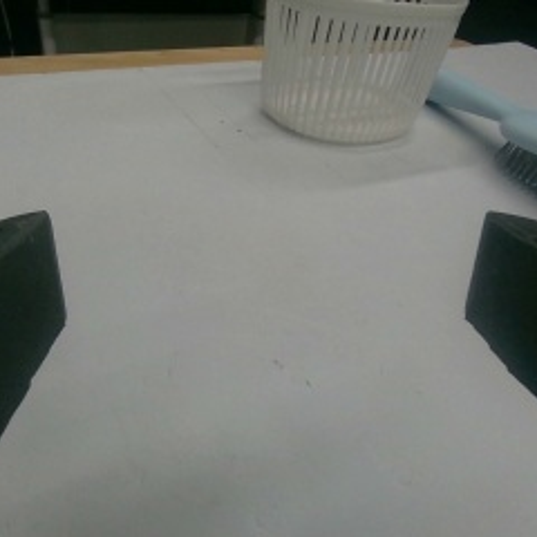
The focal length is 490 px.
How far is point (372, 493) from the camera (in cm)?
15.6
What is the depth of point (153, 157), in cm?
30.2
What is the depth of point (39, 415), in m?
0.160
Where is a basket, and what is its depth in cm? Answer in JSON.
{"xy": [354, 50], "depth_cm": 30.0}
